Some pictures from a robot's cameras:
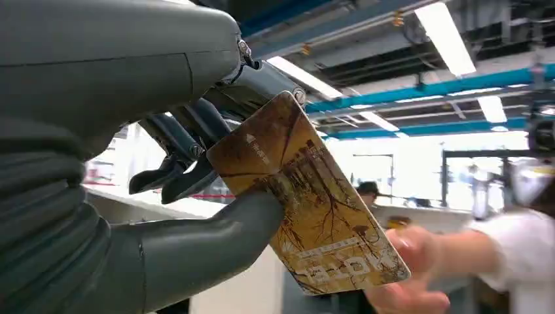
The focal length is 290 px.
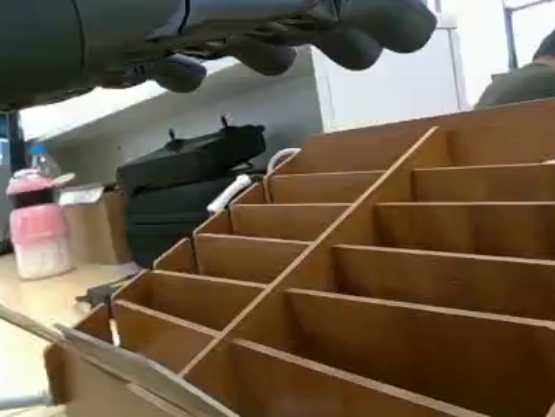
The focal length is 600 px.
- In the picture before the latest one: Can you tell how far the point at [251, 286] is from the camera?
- 53.0 cm
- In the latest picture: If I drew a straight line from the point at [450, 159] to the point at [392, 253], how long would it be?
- 7.8 cm
